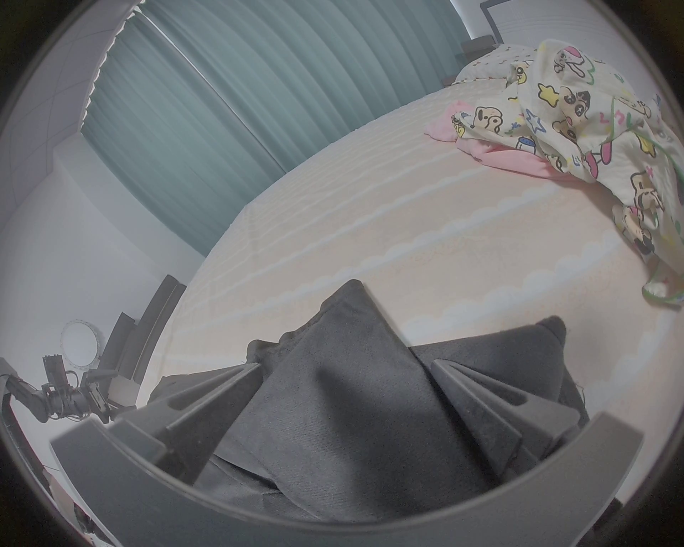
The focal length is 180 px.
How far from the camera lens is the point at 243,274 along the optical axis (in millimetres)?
357

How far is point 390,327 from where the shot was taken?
0.412 ft

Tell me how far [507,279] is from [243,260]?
0.48m

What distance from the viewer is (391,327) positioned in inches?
4.91

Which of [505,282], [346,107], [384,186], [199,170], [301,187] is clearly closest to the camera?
[505,282]

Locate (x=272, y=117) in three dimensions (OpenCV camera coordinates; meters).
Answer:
(-0.502, -1.139, 1.050)

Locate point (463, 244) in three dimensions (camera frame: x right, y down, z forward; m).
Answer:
(0.098, -0.024, 0.132)

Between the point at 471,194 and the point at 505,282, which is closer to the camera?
the point at 505,282

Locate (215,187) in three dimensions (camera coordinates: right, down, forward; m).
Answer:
(-1.224, -0.839, 1.478)

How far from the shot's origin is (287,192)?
0.63 meters

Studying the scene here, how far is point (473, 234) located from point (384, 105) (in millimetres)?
1428

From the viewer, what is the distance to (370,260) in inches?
7.03

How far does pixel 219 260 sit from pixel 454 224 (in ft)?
2.39

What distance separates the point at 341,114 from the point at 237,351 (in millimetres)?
1479

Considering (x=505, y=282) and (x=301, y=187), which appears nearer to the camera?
(x=505, y=282)

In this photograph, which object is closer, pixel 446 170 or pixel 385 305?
pixel 385 305

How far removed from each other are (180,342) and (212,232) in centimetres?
199.3

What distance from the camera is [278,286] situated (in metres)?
0.24

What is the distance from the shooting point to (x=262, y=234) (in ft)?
1.49

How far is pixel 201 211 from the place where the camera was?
1.68 metres

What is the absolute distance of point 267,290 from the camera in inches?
10.08

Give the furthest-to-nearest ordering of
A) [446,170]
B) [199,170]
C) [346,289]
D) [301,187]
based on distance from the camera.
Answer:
[199,170], [301,187], [446,170], [346,289]

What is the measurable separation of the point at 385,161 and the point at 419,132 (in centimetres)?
14.4
